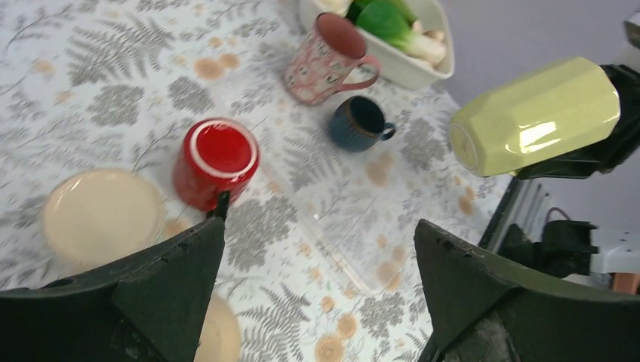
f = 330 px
Q1. If the image were flipped left-to-right, on which side of the red mug seen at (x=219, y=154) would the patterned mug seen at (x=332, y=52) be, left or right?
[A] right [B] left
A1. B

Q2. If the robot visits the dark blue mug seen at (x=358, y=127) first and then the red mug seen at (x=219, y=154), which way does it travel between them, right or left?
[A] right [B] left
A2. B

Q3. If this image were spun half a turn, would the gripper appear left of the dark blue mug seen at (x=358, y=127)?
[A] no [B] yes
A3. A

